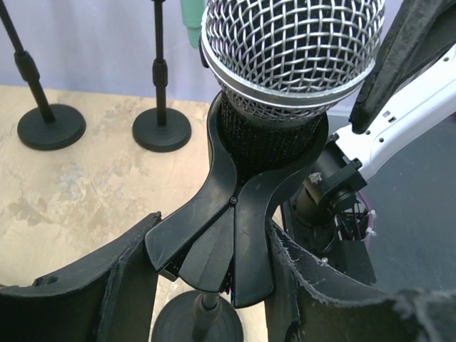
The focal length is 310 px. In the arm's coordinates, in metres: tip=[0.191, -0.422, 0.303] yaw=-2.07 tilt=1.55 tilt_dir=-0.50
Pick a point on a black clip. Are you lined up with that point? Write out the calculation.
Black clip: pixel (235, 214)
Where the gripper would land if it went straight down: (212, 223)
Error right in the image ≈ 0.007 m
Error up in the image ≈ -0.015 m, after correcting for the viewing angle (in raw pixels, the point is above the landing spot)
Image right, in the arm's axes = (cos(yaw), sin(yaw)) = (cos(-2.07), sin(-2.07)) = (-0.479, -0.878)
Image up, in the arm's axes = (-sin(yaw), cos(yaw)) = (0.878, -0.479)
Move = error right * image right + error up * image up = 0.007 * (-0.479, -0.878) + (-0.015) * (0.878, -0.479) = (-0.017, 0.001) m
New position = tip + move = (0.191, -0.422) + (-0.017, 0.001) = (0.174, -0.421) m
Length of the move = sqrt((-0.017)^2 + 0.001^2) = 0.017 m
Lined up (within 0.02 m)? 0.017 < 0.02, so yes
